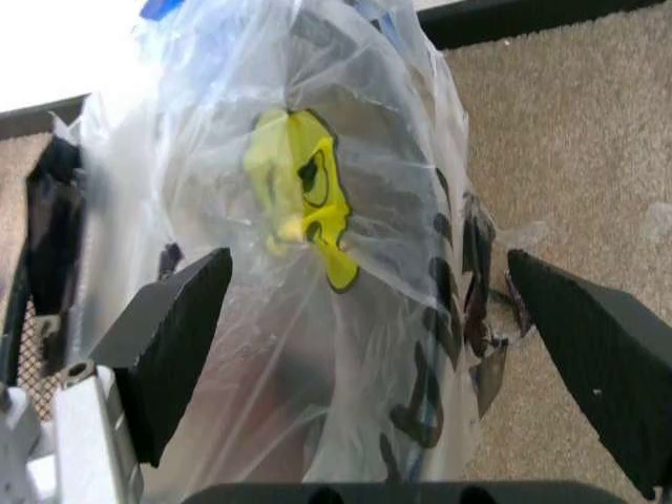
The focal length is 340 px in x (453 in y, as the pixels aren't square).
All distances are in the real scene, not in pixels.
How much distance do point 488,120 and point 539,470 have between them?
0.277m

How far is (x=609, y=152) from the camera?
0.345m

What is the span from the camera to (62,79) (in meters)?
0.513

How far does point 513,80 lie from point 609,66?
9.1cm

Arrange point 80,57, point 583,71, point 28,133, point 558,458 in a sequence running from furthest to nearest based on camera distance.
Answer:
1. point 28,133
2. point 80,57
3. point 583,71
4. point 558,458

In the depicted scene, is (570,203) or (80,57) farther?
(80,57)

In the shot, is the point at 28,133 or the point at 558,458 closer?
the point at 558,458

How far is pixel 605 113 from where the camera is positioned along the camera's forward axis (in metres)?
0.352

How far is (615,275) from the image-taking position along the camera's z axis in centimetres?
32.4

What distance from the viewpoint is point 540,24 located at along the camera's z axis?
0.376m

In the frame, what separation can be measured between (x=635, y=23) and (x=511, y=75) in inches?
4.76

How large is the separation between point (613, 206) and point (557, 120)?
0.287 ft

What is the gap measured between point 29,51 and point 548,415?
720mm

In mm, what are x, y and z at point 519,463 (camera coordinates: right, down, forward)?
(176, 147, 317)

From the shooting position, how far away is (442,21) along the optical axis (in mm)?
385

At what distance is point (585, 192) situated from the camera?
345 mm

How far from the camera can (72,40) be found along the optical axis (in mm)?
444

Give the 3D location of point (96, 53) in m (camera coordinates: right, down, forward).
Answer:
(-0.323, -0.207, 0.461)

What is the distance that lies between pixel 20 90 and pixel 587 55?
2.624 ft

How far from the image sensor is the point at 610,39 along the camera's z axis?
1.182 ft

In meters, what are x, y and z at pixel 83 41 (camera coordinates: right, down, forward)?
(-0.328, -0.211, 0.445)

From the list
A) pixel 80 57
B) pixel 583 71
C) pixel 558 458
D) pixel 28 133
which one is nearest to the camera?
pixel 558 458

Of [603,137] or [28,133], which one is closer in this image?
[603,137]
